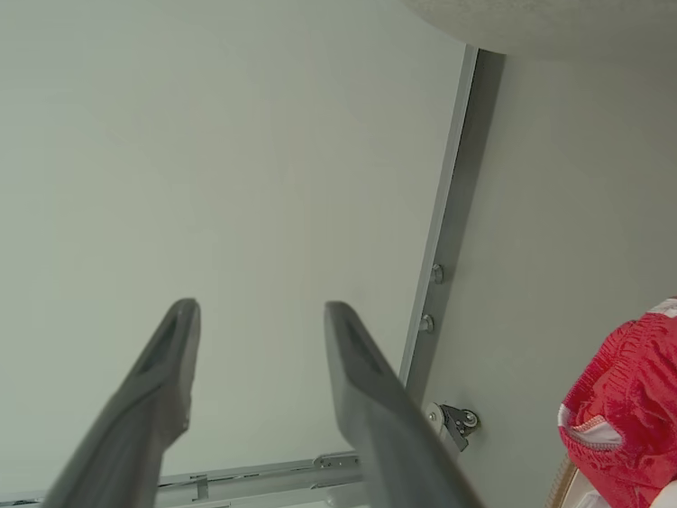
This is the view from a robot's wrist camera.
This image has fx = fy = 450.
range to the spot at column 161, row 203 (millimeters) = 622
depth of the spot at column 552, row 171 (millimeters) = 649
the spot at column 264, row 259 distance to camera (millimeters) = 712
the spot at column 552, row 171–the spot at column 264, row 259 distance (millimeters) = 416
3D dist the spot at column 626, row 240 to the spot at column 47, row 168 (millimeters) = 721
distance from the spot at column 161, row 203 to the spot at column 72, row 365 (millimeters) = 330
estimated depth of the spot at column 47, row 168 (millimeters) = 549
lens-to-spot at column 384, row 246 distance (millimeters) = 772
